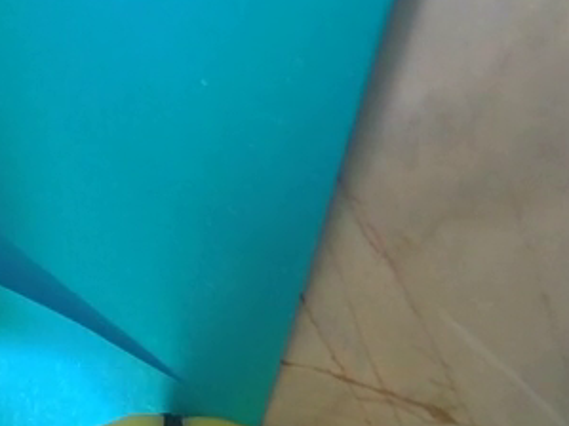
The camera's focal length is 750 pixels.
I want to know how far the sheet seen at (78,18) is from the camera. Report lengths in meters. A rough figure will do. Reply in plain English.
The sheet seen at (78,18) sits 0.08 metres from the camera.
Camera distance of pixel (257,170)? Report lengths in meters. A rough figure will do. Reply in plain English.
From where the picture was taken, pixel (257,170) is about 0.07 metres away.
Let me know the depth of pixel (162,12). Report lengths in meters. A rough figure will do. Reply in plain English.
The image puts pixel (162,12) at a depth of 0.07 metres.
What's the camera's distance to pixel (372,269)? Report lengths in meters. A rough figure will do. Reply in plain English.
The camera is separated from pixel (372,269) by 0.07 metres.
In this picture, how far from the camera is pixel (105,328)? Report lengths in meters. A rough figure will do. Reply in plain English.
Pixel (105,328) sits 0.09 metres from the camera.
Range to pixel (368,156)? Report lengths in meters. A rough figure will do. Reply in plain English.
In camera coordinates, pixel (368,156) has a depth of 0.07 metres.
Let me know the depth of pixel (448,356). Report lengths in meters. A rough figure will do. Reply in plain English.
Pixel (448,356) appears at a camera distance of 0.07 metres.
